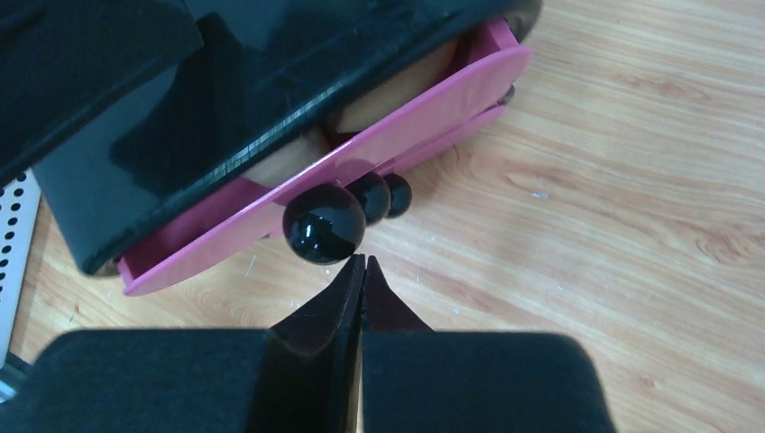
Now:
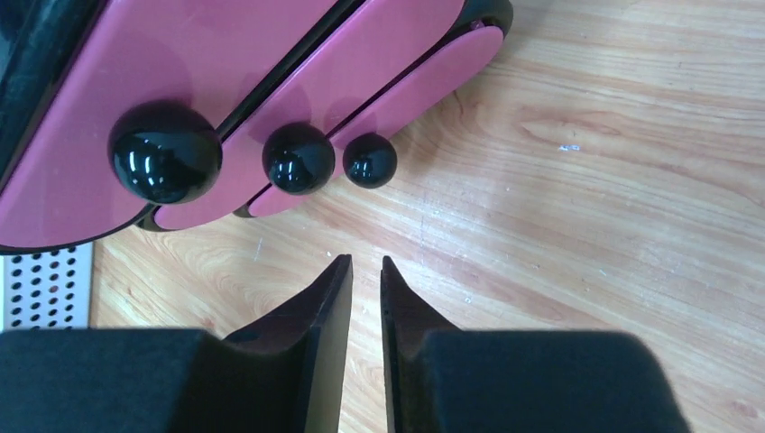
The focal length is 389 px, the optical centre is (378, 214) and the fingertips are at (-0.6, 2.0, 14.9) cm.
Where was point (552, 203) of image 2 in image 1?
[524, 235]
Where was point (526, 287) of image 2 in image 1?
[501, 299]
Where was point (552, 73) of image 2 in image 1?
[529, 138]
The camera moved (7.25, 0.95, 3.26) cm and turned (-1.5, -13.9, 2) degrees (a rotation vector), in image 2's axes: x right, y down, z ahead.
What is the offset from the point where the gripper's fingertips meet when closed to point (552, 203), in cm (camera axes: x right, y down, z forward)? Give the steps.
In image 1: (524, 235)
Lens distortion: small
Without the rotation = (524, 235) rotated by (1.5, 13.9, -2) degrees = (645, 219)
Shift in x = 645 - 552 = 93 px
Pixels from centre = 645 - 378 = 267 px
Depth = (focal length · move right - pixels from centre · move ahead) / shift = (389 · 7.25 - 267 · 3.26) / 93 = (2820.25 - 870.42) / 93 = 1949.83 / 93 = 21.0 cm
Right of the camera = (x - centre x) · depth / focal length = (552 - 378) · 21.0 / 389 = 9.4 cm
Down from the camera = (y - centre y) · depth / focal length = (203 - 214) · 21.0 / 389 = -0.6 cm
Offset = (right, down, depth) - fingertips = (9.4, -0.6, 21.0) - (-0.6, 2.0, 14.9) = (10.0, -2.6, 6.1) cm
Between the fingers? no
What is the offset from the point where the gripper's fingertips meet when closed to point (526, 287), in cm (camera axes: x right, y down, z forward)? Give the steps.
In image 1: (501, 299)
Lens distortion: small
Without the rotation = (501, 299) rotated by (1.5, 13.9, -2) degrees = (618, 291)
Shift in x = 618 - 526 = 92 px
Pixels from centre = 618 - 378 = 240 px
Depth = (focal length · move right - pixels from centre · move ahead) / shift = (389 · 7.25 - 240 · 3.26) / 92 = (2820.25 - 782.4) / 92 = 2037.85 / 92 = 22.2 cm
Right of the camera = (x - centre x) · depth / focal length = (526 - 378) · 22.2 / 389 = 8.4 cm
Down from the camera = (y - centre y) · depth / focal length = (287 - 214) · 22.2 / 389 = 4.2 cm
Offset = (right, down, depth) - fingertips = (8.4, 4.2, 22.2) - (-0.6, 2.0, 14.9) = (9.0, 2.2, 7.3) cm
Between the fingers? no
